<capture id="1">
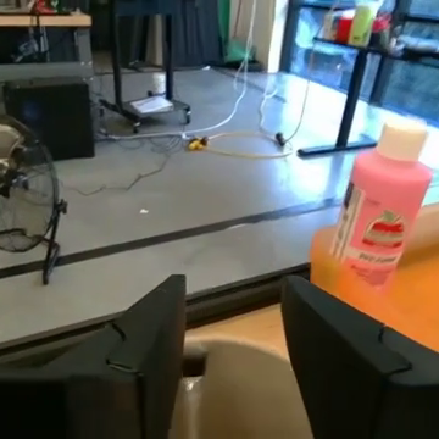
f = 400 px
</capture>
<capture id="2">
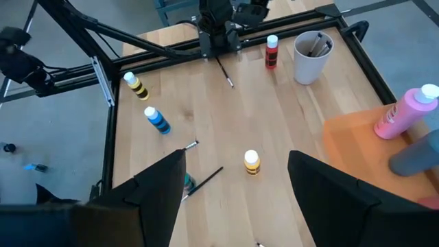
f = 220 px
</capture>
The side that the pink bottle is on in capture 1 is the right.
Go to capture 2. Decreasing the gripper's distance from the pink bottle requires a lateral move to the right.
